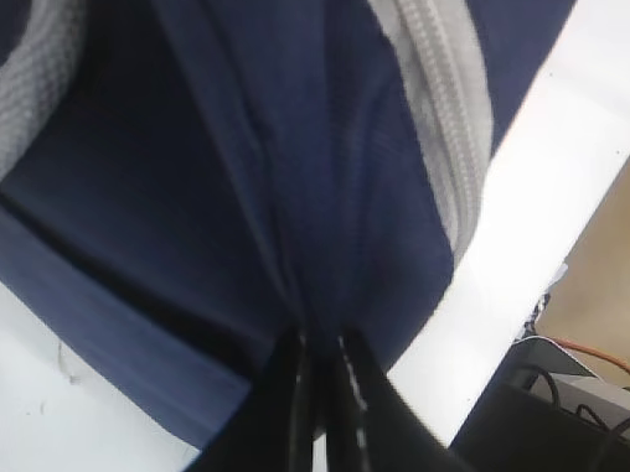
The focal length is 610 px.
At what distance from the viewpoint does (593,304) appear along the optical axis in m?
1.150

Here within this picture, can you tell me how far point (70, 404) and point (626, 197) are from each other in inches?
46.92

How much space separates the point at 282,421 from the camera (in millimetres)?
85

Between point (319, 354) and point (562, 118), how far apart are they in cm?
27.4

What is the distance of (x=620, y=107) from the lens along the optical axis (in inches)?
13.31

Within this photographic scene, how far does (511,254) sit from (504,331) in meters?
0.039

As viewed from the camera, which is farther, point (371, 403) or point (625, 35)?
point (625, 35)

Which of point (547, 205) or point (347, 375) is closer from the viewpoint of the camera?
point (347, 375)

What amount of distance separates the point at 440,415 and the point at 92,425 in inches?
6.16

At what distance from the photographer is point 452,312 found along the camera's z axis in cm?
30.0

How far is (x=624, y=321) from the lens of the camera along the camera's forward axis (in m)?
1.158

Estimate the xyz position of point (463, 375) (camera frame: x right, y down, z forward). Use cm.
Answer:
(7.1, 6.7, 29.5)

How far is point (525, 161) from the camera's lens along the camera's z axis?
32.2 centimetres

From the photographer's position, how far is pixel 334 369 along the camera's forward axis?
0.102 m

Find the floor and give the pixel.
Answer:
(608,374)

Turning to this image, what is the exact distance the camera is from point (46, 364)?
27.0cm

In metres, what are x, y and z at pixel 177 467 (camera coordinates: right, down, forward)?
(-0.059, 0.100, 0.269)

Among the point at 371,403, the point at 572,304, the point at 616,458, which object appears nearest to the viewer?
the point at 371,403
